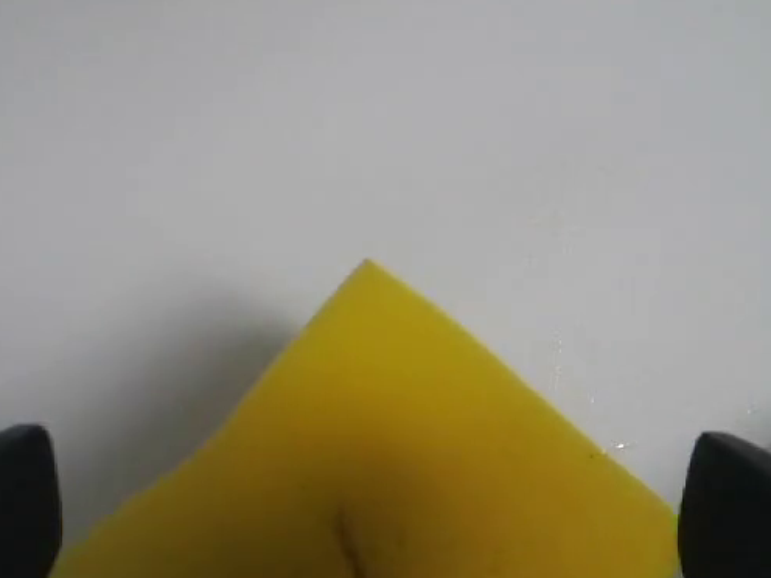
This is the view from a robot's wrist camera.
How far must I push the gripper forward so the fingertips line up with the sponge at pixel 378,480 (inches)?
1.6 inches.

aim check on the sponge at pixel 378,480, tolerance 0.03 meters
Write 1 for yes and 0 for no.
1

